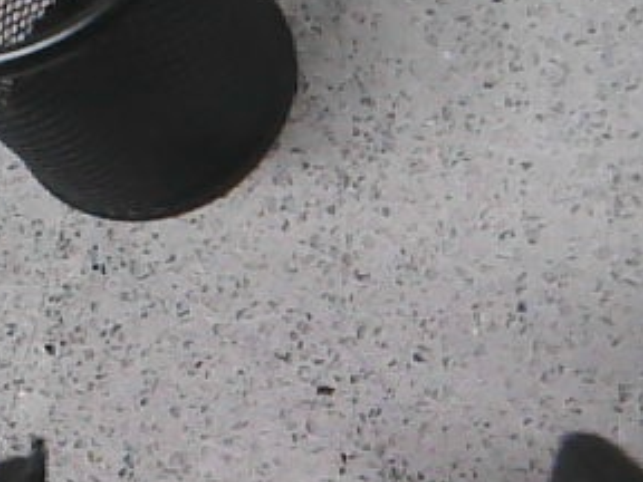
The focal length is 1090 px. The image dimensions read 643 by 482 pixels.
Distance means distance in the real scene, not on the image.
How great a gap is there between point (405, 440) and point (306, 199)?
0.221 feet

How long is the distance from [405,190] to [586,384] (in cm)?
6.6

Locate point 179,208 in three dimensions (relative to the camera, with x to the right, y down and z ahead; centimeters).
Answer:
(-3.7, -0.9, 28.6)

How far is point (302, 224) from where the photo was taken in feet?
0.925

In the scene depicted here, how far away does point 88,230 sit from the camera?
292mm

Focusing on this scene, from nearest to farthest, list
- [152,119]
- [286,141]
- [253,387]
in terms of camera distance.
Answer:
[152,119]
[253,387]
[286,141]

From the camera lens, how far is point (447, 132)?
0.282m

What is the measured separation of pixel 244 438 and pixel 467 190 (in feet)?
0.272

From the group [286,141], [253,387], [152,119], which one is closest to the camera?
[152,119]

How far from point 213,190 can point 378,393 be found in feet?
0.225

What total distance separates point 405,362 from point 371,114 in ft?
0.221

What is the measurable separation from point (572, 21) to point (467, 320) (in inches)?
3.31

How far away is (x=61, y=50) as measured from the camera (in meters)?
0.201

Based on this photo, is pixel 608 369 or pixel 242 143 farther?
pixel 242 143

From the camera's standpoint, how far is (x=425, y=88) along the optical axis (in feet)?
0.944

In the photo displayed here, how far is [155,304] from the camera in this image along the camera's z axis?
282 mm

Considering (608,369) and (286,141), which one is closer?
(608,369)

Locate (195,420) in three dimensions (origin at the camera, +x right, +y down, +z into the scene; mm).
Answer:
(-31, 44, 269)

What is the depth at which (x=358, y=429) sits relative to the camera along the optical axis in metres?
0.262

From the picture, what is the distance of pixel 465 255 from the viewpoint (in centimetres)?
27.1

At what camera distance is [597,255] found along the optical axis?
26.4cm

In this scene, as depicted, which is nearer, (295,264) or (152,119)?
(152,119)

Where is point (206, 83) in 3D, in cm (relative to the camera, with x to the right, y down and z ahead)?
(-2.6, -3.6, 24.8)
